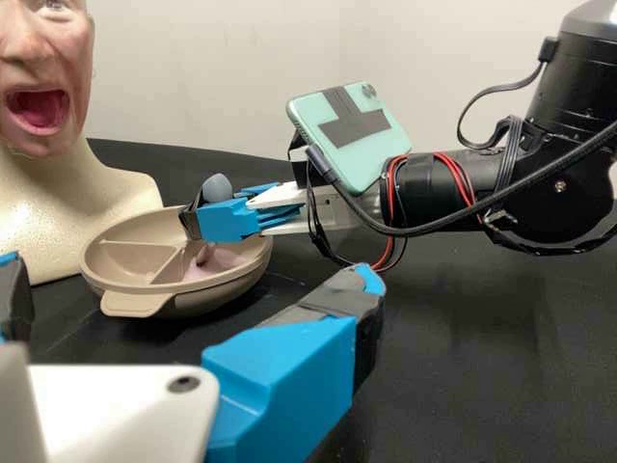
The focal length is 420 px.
Which is farther from the spot the photo was taken from, the spot at pixel column 170, row 91 or the spoon near column 214, row 186? the spot at pixel column 170, row 91
Is the spot at pixel column 554, row 397 nearer the camera than the spot at pixel column 223, row 52, or is it the reverse? the spot at pixel column 554, row 397
Depth to the bowl near column 107, row 282, please. approximately 344 mm
